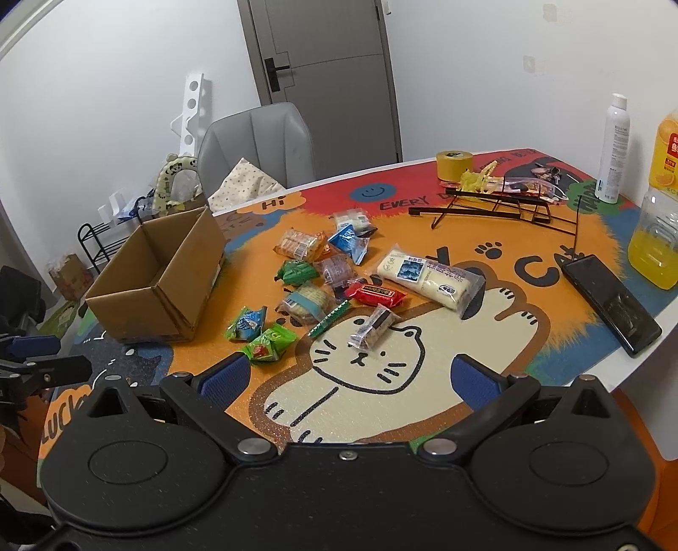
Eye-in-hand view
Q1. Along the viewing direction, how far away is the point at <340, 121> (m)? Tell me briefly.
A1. It's roughly 1.94 meters from the lens.

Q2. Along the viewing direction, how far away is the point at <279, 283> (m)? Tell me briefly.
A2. It's roughly 0.45 meters from the lens.

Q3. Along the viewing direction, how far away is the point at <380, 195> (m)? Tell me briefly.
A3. It's roughly 0.62 meters from the lens.

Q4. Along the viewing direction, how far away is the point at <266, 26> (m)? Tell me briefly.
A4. It's roughly 1.44 meters from the lens.

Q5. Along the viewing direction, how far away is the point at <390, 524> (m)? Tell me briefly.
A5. It's roughly 0.04 meters from the lens.

